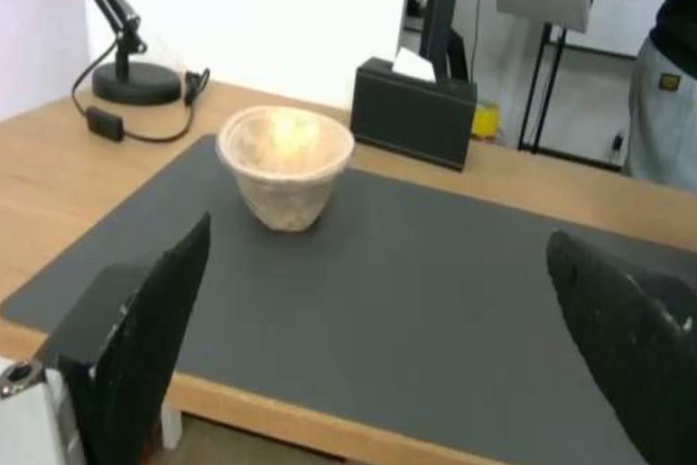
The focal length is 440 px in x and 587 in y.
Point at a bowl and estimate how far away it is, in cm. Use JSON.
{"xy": [285, 154], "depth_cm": 56.0}
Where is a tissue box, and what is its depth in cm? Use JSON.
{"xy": [417, 118], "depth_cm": 71.6}
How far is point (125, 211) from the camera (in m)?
0.470
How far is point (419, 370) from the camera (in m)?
0.364
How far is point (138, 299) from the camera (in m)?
0.096
